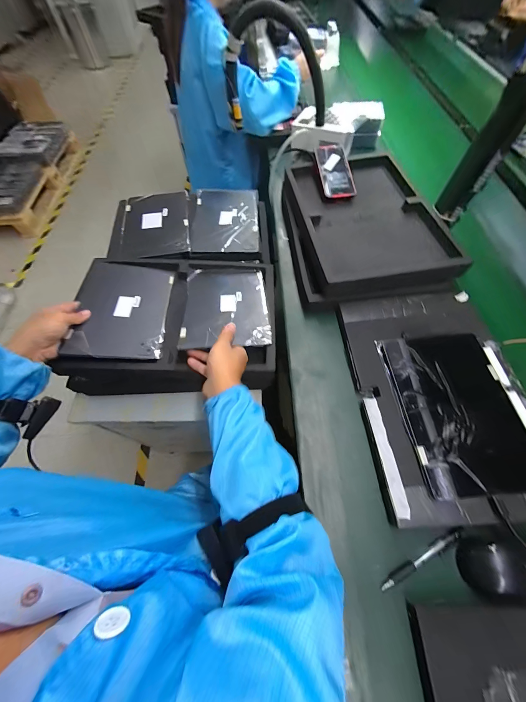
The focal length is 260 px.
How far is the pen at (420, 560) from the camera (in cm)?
35.5
